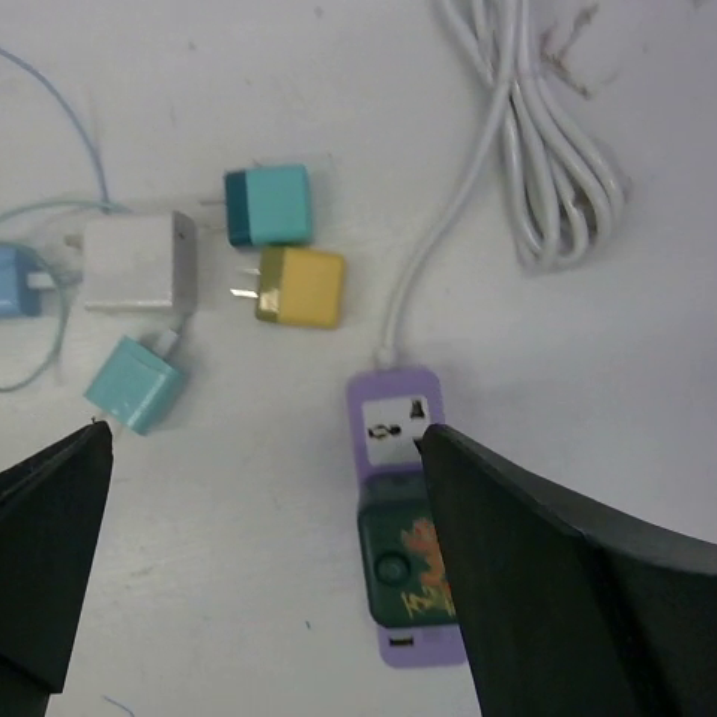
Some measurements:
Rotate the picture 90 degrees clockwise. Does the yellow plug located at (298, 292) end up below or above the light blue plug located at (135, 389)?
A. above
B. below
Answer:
B.
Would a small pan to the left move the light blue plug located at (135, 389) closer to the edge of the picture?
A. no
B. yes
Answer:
A.
